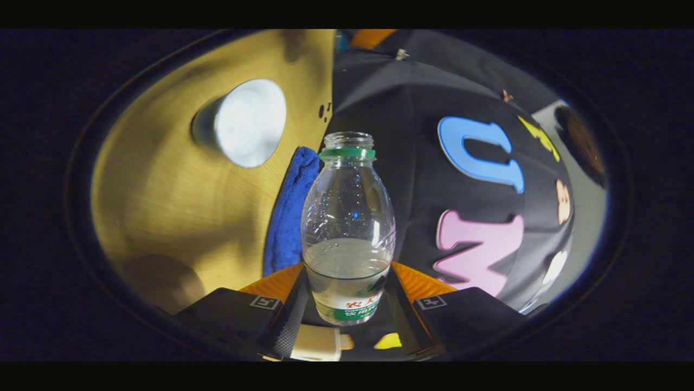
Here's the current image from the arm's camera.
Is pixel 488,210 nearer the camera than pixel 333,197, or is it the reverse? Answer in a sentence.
Out of pixel 488,210 and pixel 333,197, closest to the camera is pixel 333,197.
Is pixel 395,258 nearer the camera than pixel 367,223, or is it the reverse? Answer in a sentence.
Out of pixel 395,258 and pixel 367,223, closest to the camera is pixel 367,223.
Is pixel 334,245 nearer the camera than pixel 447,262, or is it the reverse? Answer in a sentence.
Out of pixel 334,245 and pixel 447,262, closest to the camera is pixel 334,245.
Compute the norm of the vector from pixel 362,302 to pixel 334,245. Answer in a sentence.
As the crow flies, pixel 362,302 to pixel 334,245 is 5.9 cm.
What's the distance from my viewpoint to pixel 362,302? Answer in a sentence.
Relative to the camera, pixel 362,302 sits at a depth of 10.9 cm.
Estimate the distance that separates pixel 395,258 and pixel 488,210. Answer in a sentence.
Measured point to point, pixel 395,258 and pixel 488,210 are 35.1 cm apart.
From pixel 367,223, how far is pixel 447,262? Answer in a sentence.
Pixel 367,223 and pixel 447,262 are 46.1 cm apart.
